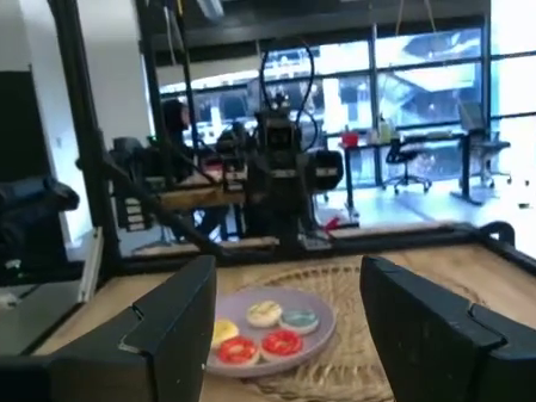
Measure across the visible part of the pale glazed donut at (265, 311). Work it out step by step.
Physical size ≈ 4.7 cm
Opposite edges: (246, 314), (281, 314)
Apparent size = 281 - 246 = 35 px
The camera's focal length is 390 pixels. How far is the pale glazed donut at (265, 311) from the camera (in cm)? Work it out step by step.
Depth = focal length * physical size / apparent size = 390 * 4.7 / 35 = 52.4 cm
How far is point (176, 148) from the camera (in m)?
2.39
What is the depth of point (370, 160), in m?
4.42
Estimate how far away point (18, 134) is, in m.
3.23
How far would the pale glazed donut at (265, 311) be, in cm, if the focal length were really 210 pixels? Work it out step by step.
Depth = focal length * physical size / apparent size = 210 * 4.7 / 35 = 28.2 cm
